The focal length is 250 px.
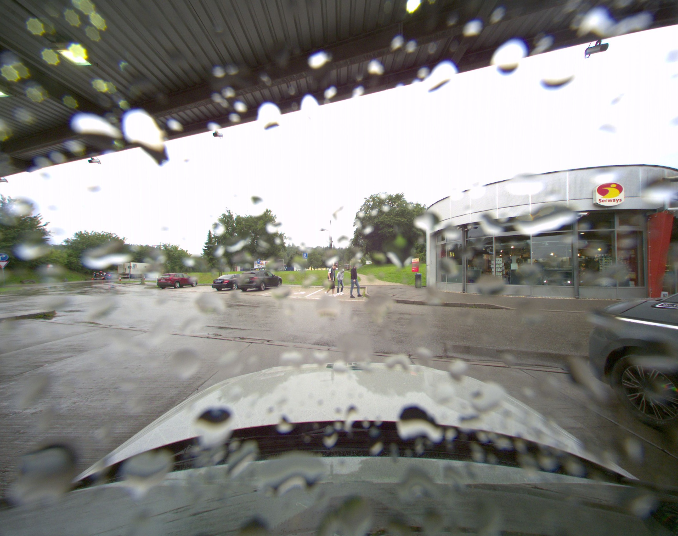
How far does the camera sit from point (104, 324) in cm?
749

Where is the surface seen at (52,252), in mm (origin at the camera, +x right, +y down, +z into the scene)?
(-56735, -2698, 49458)

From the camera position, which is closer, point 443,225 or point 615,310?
point 615,310

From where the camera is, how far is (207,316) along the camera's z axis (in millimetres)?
8658

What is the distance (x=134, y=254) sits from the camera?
79.5 metres

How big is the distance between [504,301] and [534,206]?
4662mm

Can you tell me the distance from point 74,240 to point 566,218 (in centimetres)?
7883

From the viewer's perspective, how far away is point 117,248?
61.3 m

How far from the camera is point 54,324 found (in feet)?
24.3

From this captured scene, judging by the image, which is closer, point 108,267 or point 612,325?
point 612,325

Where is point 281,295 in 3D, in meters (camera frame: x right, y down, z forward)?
(-3.99, 1.84, 16.23)

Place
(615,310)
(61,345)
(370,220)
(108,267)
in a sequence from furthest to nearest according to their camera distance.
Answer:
(108,267) → (370,220) → (61,345) → (615,310)

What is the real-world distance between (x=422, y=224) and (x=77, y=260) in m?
69.2

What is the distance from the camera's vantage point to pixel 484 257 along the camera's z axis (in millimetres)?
19236

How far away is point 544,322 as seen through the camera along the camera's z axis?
6.97 metres

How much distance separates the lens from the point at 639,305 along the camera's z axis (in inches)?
99.7

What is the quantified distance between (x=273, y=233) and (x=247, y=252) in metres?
7.96

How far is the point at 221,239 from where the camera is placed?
53481mm

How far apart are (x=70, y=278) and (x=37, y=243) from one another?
10317 mm

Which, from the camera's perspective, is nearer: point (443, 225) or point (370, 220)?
point (443, 225)

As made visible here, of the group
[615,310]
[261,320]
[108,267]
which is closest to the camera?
[615,310]

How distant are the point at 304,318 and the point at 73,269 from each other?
228 feet

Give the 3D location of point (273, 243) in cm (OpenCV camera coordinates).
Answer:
(-1452, -476, 5238)
